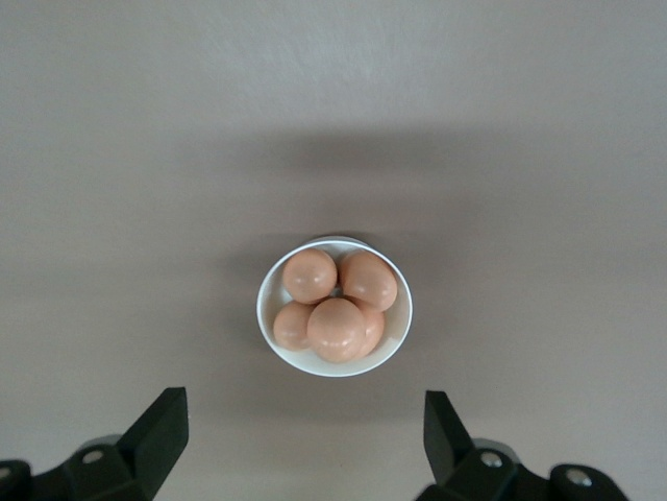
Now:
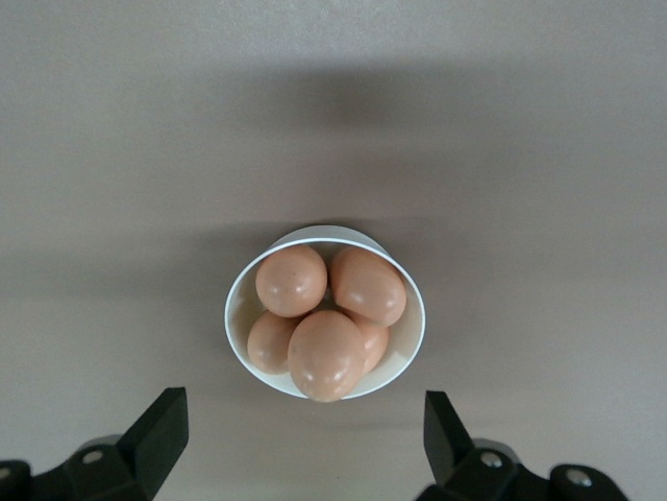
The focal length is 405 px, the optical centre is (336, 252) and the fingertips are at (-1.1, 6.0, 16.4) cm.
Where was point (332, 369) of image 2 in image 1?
[341, 337]
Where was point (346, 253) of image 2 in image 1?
[351, 255]
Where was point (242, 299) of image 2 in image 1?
[271, 290]
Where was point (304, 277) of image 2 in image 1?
[320, 271]
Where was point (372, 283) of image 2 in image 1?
[371, 277]
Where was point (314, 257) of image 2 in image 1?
[327, 258]
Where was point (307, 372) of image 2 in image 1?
[323, 339]
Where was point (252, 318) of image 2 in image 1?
[279, 306]
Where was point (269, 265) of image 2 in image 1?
[293, 262]
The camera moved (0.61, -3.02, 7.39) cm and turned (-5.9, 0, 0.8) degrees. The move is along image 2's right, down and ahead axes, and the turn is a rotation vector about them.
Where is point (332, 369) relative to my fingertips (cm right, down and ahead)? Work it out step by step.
In image 1: (341, 337)
Lens distortion: small
Without the rotation = (341, 337) rotated by (5.9, 0, -0.8) degrees = (342, 294)
Shift in y = 294 - 369 = -75 px
Pixels from centre = 294 - 252 = 42 px
Depth = (focal length * move down - pixels from centre * move ahead) / shift = (405 * (-3.02) - 42 * 7.39) / (-75) = (-1223.1 - 310.38) / (-75) = -1533.48 / (-75) = 20.4 cm
Right of the camera = (x - centre x) * depth / focal length = (332 - 336) * 20.4 / 405 = -0.2 cm
Down from the camera = (y - centre y) * depth / focal length = (369 - 252) * 20.4 / 405 = 5.9 cm
From the fingertips = (right, down, depth) - fingertips = (-0.2, 5.9, 20.4) - (-1.1, 6.0, 16.4) = (0.9, -0.1, 4.0) cm
Is that point where the fingertips would close? no
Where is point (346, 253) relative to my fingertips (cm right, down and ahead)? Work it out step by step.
In image 1: (351, 255)
Lens distortion: small
Without the rotation = (351, 255) rotated by (5.9, 0, -0.8) degrees = (351, 213)
Shift in y = 213 - 253 = -40 px
Pixels from centre = 213 - 252 = -39 px
Depth = (focal length * move down - pixels from centre * move ahead) / shift = (405 * (-3.02) - (-39) * 7.39) / (-40) = (-1223.1 - (-288.21)) / (-40) = -934.89 / (-40) = 23.4 cm
Right of the camera = (x - centre x) * depth / focal length = (346 - 336) * 23.4 / 405 = 0.6 cm
Down from the camera = (y - centre y) * depth / focal length = (253 - 252) * 23.4 / 405 = 0.1 cm
From the fingertips = (right, down, depth) - fingertips = (0.6, 0.1, 23.4) - (-1.1, 6.0, 16.4) = (1.7, -5.9, 7.0) cm
Is that point where the fingertips would close? no
